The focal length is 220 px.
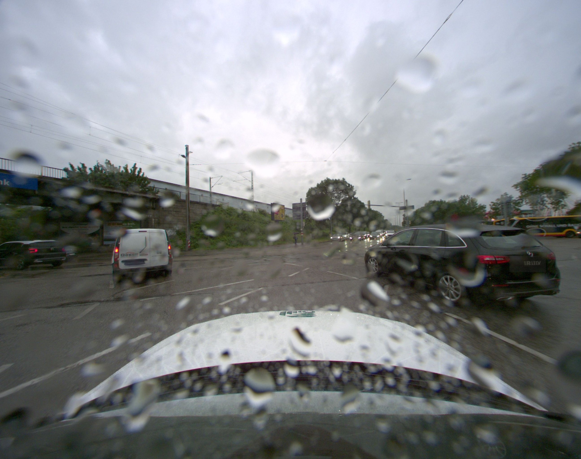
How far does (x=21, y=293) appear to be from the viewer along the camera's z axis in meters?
6.35

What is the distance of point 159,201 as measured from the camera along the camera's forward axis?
25741 mm

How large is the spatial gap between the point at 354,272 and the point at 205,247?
21.5m

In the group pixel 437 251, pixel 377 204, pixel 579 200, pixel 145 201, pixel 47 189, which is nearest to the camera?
pixel 437 251

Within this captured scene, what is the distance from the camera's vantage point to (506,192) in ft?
139

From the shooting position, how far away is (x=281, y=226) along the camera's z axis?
136ft

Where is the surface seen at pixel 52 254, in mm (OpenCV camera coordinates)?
(-13783, 1477, 12363)

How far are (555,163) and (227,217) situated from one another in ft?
180

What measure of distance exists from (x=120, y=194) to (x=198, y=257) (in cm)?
1420

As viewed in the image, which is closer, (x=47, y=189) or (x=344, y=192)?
(x=47, y=189)

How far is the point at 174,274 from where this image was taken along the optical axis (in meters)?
7.81

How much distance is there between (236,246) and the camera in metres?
26.2

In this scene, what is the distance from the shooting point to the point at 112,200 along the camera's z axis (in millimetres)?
22210

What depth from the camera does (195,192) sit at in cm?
6249

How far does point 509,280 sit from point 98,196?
94.7 feet

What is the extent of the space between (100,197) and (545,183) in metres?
66.3

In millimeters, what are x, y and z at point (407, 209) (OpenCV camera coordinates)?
(17565, -2875, 33889)

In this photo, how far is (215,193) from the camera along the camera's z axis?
227ft

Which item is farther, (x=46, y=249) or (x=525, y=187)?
(x=525, y=187)

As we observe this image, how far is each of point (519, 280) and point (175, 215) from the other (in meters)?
30.5

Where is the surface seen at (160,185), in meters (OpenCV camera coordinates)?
(-32.78, -10.28, 53.10)

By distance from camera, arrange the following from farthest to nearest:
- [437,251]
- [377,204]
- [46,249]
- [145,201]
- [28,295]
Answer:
[377,204] > [145,201] > [46,249] > [28,295] > [437,251]

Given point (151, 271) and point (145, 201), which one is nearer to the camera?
point (151, 271)
